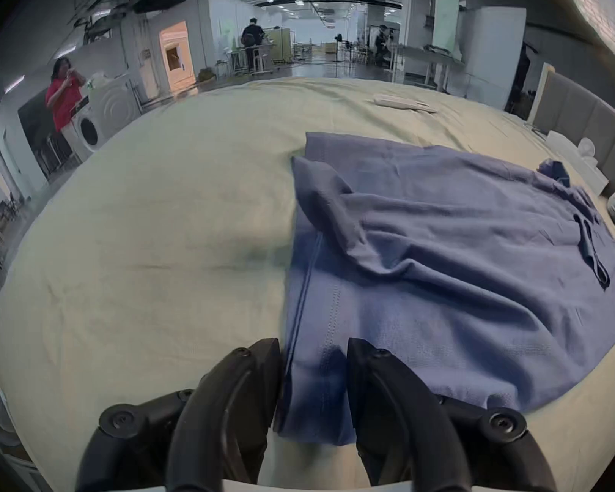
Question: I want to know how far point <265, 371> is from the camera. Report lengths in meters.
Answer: 0.081

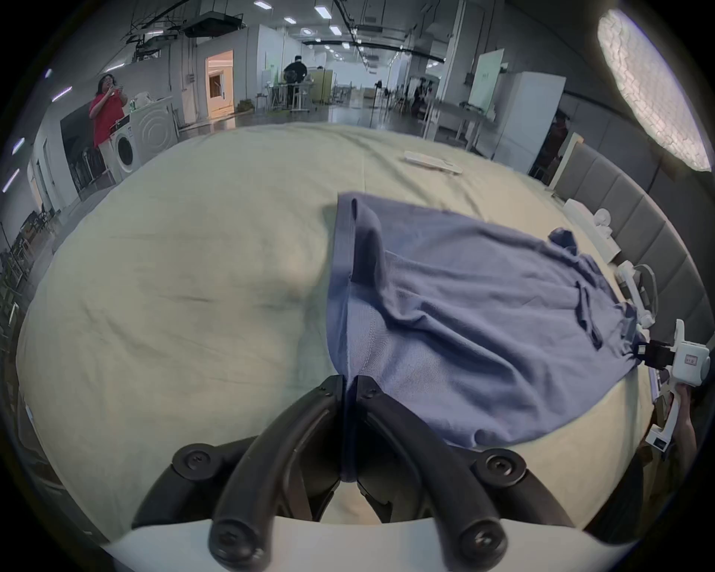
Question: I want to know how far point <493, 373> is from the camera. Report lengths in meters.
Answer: 0.132

